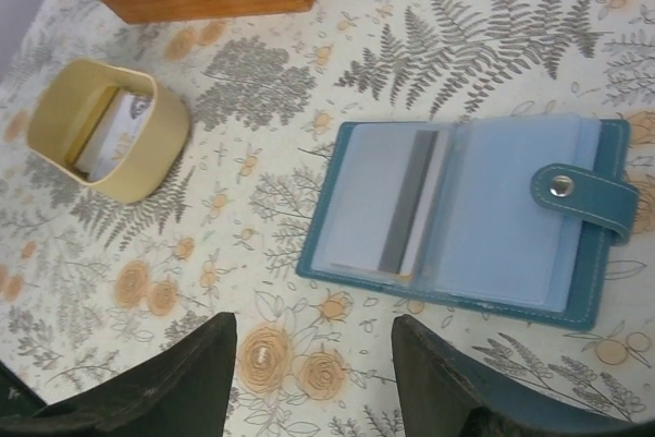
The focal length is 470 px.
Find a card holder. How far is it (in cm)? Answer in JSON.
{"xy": [476, 211], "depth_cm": 23.3}
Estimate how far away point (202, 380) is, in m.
0.107
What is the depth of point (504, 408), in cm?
7.4
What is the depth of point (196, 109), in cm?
39.8
